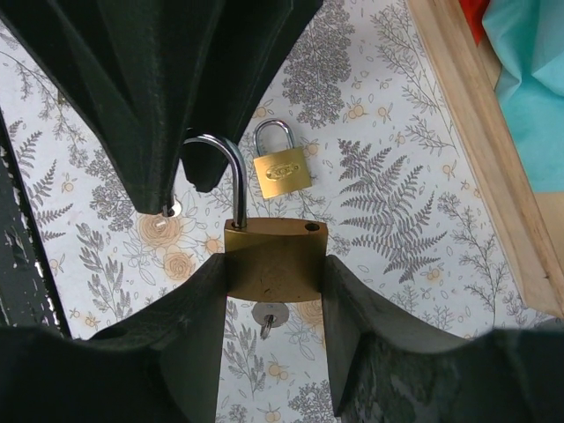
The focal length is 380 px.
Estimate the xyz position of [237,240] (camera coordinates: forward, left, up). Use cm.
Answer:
(13.3, 1.6, -1.0)

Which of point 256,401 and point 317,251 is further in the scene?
point 256,401

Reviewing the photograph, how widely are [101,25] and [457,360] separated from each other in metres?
0.10

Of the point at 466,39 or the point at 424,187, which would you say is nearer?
the point at 466,39

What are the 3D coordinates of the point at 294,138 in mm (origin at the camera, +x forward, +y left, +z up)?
(372, -12, 71)

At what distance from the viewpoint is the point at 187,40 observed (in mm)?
79

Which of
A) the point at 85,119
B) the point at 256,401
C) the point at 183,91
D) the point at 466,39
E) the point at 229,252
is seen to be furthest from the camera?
the point at 256,401

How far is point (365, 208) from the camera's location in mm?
380

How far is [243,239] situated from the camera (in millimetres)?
132

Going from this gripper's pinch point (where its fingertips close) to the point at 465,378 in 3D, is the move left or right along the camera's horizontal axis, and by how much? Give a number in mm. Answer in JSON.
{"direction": "right", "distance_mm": 22}

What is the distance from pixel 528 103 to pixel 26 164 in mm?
483

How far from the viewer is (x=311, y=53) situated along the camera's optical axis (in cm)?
37.2

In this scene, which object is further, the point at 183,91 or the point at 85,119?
the point at 85,119

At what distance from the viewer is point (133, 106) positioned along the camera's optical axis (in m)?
0.10

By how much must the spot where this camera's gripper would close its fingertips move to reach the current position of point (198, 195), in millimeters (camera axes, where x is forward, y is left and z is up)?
(214, 77, 35)

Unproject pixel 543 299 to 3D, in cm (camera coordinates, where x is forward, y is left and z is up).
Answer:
(36.3, -25.0, -8.4)

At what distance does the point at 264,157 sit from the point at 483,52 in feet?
0.80

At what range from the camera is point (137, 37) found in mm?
80

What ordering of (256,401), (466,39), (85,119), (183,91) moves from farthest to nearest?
(256,401) → (466,39) → (85,119) → (183,91)

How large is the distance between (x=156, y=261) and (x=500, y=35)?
38.0 centimetres

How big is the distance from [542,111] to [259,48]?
386mm

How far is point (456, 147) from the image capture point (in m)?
0.39

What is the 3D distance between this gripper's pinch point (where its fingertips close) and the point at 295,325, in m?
0.24

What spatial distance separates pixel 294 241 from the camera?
5.17 inches

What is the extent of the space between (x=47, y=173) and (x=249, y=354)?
0.26 meters

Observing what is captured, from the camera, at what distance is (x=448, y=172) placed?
1.275 ft

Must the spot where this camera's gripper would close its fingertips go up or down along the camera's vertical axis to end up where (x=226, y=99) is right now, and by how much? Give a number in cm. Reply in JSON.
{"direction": "up", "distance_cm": 5.4}
